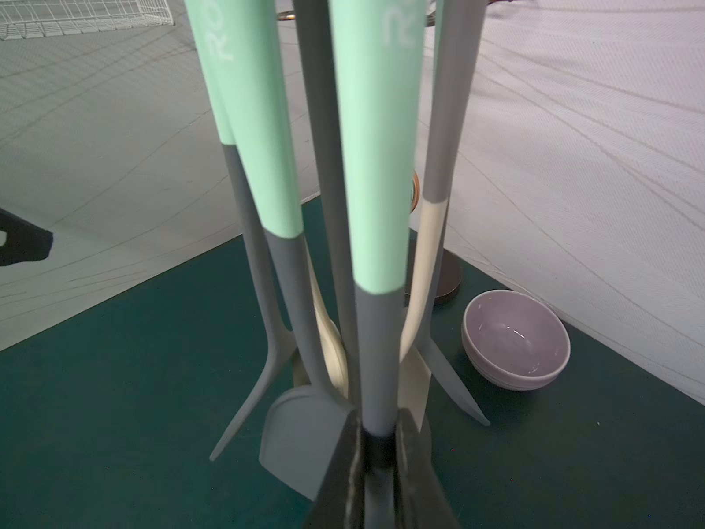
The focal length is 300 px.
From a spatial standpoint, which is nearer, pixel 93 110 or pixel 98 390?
pixel 98 390

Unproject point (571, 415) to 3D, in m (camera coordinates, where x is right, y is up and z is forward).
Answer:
(0.253, -0.162, 0.327)

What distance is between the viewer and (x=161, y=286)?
51.4cm

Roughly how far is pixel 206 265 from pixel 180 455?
0.29 m

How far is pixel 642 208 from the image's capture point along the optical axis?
1.021ft

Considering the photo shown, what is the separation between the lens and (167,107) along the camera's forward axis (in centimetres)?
47.1

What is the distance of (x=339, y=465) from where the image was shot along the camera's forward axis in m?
0.07

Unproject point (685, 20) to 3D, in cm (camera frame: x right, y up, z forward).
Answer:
(29.4, 20.1, 23.3)

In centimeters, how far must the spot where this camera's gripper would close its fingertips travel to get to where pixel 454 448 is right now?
27.5

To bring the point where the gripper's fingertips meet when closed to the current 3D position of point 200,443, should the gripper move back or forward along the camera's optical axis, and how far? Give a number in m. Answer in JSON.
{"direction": "forward", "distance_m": 0.241}

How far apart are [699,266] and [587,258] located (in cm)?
10.5

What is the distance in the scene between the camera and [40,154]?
41.3 cm

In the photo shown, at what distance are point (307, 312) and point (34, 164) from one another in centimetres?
52.7

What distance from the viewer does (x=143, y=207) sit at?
511 mm

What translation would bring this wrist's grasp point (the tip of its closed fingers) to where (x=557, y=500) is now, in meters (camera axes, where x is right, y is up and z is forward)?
(0.189, -0.163, 0.179)

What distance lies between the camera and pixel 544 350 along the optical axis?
1.174 ft

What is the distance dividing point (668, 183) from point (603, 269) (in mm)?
119

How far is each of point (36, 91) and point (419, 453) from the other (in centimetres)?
56.0

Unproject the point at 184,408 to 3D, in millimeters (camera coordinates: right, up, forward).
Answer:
(-194, -156, 366)

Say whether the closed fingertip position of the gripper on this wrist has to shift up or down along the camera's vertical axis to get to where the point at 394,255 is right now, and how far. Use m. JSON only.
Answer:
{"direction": "up", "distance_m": 0.050}

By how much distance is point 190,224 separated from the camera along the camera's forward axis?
56.7 cm

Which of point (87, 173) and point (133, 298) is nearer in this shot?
point (87, 173)

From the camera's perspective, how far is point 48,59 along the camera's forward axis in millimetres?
380

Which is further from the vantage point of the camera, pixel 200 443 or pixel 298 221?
pixel 200 443

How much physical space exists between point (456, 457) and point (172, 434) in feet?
1.01

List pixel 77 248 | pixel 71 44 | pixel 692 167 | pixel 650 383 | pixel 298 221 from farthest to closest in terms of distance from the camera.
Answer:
pixel 77 248 > pixel 71 44 > pixel 650 383 > pixel 692 167 > pixel 298 221

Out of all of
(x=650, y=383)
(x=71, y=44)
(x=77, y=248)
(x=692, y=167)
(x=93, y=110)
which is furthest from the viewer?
(x=77, y=248)
